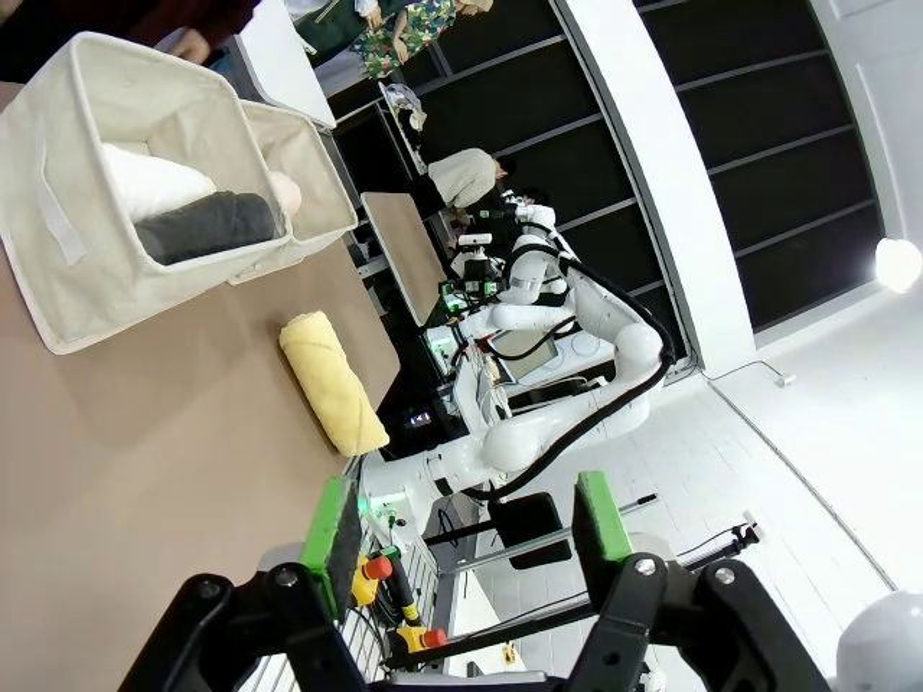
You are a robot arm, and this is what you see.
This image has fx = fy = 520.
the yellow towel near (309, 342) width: 74 mm
